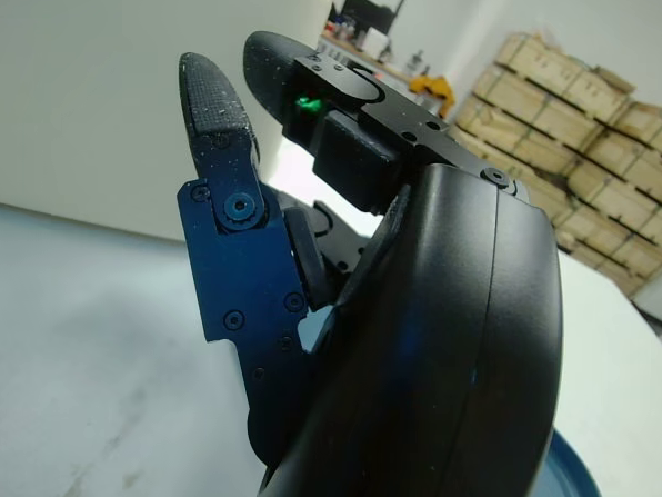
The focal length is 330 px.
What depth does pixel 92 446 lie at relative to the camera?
0.404 ft

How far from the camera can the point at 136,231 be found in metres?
0.199

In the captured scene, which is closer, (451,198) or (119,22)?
(451,198)

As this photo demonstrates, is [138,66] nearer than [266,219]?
No

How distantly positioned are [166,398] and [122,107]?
0.137 m

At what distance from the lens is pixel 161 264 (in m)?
0.196

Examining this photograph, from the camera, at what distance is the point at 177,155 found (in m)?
0.175

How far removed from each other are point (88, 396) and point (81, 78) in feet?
0.454

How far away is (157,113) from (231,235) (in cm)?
12.5

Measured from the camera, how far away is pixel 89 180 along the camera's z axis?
0.175 m

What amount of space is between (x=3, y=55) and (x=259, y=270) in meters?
0.163

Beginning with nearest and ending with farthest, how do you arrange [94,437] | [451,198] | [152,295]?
[451,198] < [94,437] < [152,295]

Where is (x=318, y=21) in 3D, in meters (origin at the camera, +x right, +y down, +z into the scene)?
(-0.006, -0.106, 0.154)

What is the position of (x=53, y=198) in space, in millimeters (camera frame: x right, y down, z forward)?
(-152, -27, 177)

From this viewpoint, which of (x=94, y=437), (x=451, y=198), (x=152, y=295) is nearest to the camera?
(x=451, y=198)

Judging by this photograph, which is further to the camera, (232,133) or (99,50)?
(99,50)

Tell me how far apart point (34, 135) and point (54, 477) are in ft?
0.491

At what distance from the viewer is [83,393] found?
13.4 cm

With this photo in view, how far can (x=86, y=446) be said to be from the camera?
122mm

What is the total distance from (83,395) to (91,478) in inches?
1.26

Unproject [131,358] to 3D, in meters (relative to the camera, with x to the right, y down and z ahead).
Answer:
(-0.092, 0.051, 0.152)

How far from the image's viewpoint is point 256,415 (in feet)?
0.233

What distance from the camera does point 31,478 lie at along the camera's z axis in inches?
4.27
